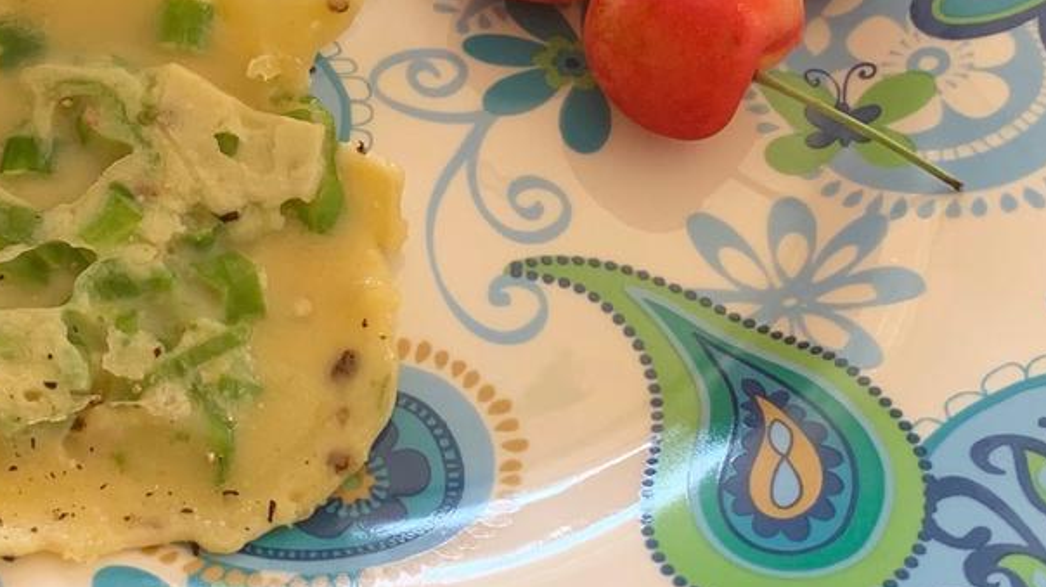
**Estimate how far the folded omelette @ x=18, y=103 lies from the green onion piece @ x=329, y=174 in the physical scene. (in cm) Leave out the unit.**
4.2

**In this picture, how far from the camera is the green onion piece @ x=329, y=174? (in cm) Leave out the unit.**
35.4

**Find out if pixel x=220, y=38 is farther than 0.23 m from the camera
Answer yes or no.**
yes

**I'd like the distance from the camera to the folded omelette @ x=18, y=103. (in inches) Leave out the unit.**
13.9

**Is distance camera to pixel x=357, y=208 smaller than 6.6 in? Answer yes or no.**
no

